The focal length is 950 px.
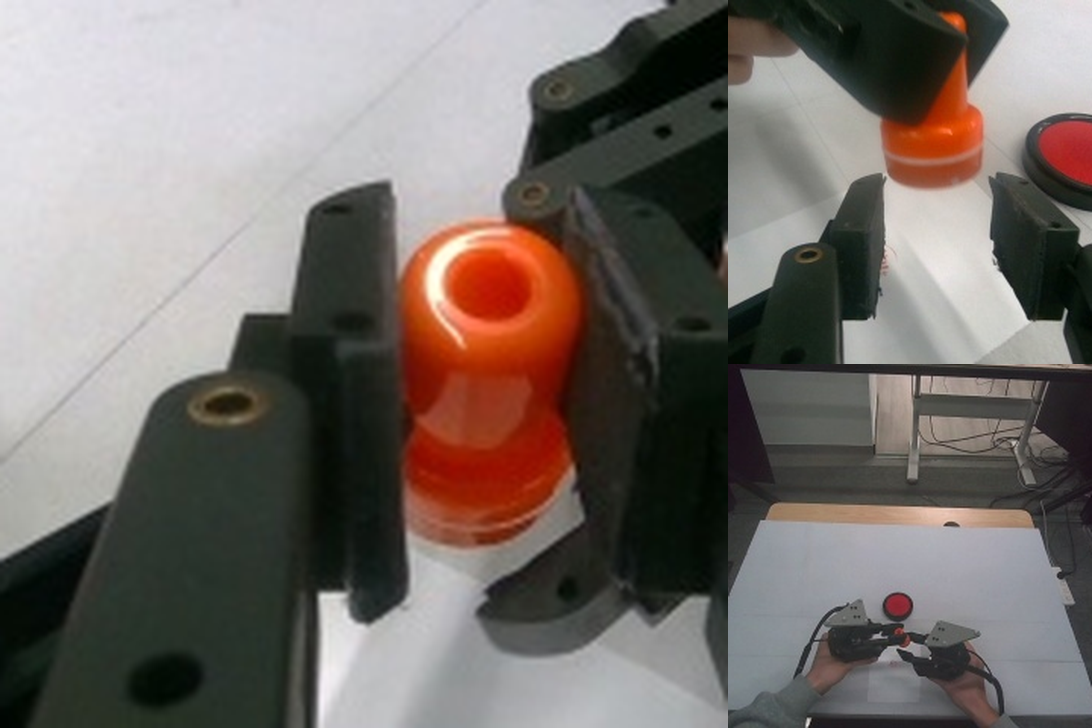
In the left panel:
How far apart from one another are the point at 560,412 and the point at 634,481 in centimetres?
2.2

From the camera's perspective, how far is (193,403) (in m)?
0.078

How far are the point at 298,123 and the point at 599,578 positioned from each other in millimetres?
217

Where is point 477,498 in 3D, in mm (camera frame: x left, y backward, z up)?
(-13, -107, -15)

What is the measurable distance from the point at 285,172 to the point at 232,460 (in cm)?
22.4

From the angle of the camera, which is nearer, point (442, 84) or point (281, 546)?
point (281, 546)

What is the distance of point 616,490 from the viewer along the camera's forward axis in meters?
0.089

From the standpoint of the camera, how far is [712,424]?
0.083m

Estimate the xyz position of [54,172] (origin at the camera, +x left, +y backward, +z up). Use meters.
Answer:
(0.084, -0.264, 0.053)

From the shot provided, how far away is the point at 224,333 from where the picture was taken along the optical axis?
23.4 centimetres

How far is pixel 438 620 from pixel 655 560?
0.107 metres

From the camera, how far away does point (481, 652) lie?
18.6 centimetres

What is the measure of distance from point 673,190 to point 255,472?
0.111 m

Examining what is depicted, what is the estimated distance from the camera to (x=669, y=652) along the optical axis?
194 mm

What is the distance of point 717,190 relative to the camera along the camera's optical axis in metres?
0.160

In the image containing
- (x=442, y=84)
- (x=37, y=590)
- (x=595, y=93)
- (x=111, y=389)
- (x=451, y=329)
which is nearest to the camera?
(x=37, y=590)

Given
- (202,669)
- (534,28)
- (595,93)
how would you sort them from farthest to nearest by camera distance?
(534,28) > (595,93) > (202,669)

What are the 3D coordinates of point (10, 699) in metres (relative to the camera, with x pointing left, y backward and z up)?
(0.024, -0.066, -0.023)

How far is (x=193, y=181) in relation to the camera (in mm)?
273

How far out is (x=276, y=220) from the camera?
0.881 feet

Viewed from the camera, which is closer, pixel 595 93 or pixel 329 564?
pixel 329 564

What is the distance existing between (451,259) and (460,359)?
12 mm

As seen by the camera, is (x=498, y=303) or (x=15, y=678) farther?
(x=498, y=303)
